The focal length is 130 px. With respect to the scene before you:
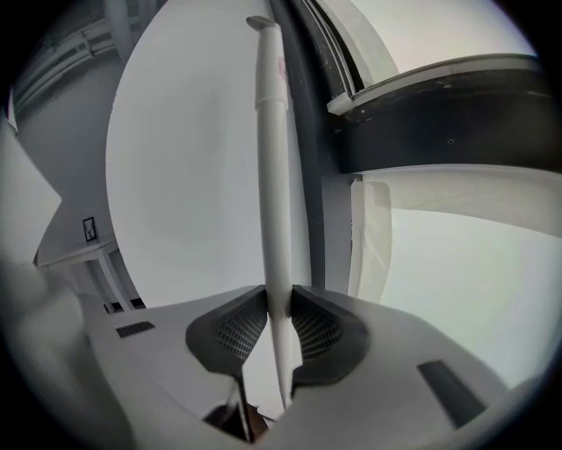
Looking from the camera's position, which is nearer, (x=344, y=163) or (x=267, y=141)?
(x=267, y=141)

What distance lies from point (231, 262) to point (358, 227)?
21.7cm

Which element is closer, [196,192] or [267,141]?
[267,141]

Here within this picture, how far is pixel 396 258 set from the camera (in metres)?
0.179

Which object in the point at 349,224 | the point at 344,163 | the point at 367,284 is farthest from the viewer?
the point at 367,284

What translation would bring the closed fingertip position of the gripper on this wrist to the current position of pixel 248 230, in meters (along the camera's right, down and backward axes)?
(-0.035, -0.043, -0.058)

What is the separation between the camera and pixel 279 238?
0.096 m

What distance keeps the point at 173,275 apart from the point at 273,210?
14.3 centimetres

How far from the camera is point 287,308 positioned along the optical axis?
0.100 m

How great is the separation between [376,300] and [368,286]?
35 millimetres

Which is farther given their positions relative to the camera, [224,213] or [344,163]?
[344,163]

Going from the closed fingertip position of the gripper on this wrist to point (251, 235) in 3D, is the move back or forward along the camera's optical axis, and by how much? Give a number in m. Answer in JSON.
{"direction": "forward", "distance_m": 0.061}

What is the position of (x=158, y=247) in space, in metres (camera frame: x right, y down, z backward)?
(-0.135, 0.027, -0.114)

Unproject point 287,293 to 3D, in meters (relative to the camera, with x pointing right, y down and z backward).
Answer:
(0.005, 0.057, -0.099)

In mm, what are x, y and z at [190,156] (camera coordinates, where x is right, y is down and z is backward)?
(-100, -73, -119)

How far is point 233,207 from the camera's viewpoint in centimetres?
15.2

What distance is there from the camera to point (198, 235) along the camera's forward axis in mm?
136

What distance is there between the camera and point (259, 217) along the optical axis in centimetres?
17.0

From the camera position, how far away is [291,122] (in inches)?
6.75

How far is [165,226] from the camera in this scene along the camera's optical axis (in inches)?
4.59

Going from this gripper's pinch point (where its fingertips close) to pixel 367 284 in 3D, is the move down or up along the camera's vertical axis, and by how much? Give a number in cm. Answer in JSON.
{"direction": "down", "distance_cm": 7.8}

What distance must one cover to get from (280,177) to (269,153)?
1.9 centimetres

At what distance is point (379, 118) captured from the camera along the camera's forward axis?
11.0cm

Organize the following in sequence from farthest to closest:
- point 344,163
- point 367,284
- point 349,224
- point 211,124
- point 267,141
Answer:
point 367,284
point 349,224
point 344,163
point 211,124
point 267,141

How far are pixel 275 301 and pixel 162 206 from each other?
5.79 inches

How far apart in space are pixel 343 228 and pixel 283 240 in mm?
143

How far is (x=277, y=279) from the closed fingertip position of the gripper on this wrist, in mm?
13
